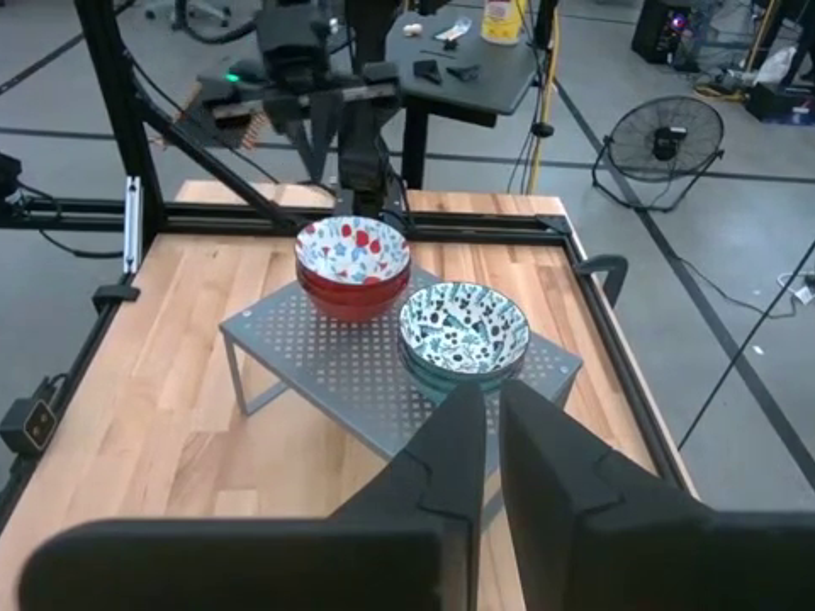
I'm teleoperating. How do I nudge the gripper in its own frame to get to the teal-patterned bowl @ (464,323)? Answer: right by 0.9 centimeters, down by 13.4 centimeters, forward by 37.1 centimeters
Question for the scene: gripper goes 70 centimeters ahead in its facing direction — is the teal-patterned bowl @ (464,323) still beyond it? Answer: no
